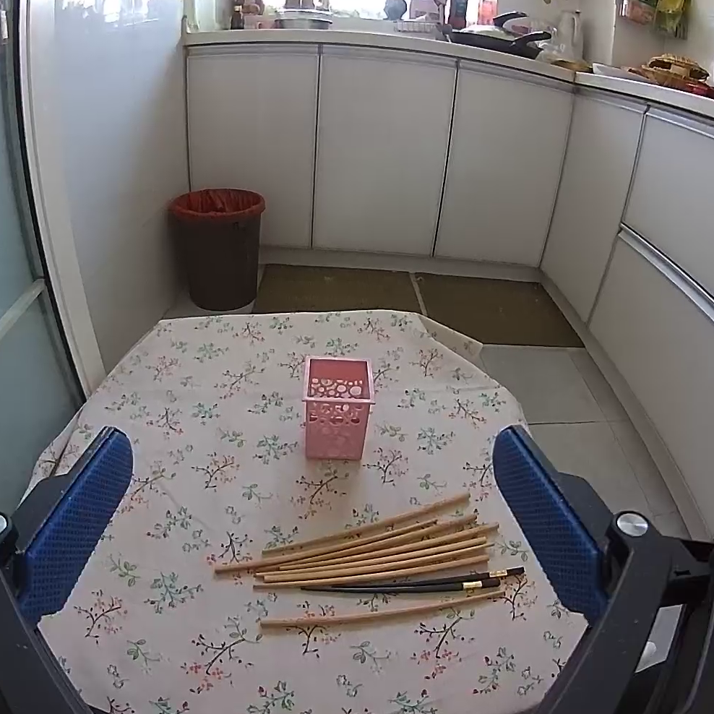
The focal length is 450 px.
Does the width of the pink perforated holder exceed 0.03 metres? yes
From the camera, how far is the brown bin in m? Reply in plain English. 1.164 metres or so.
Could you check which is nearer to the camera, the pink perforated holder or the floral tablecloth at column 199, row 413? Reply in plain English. The closer one is the pink perforated holder.
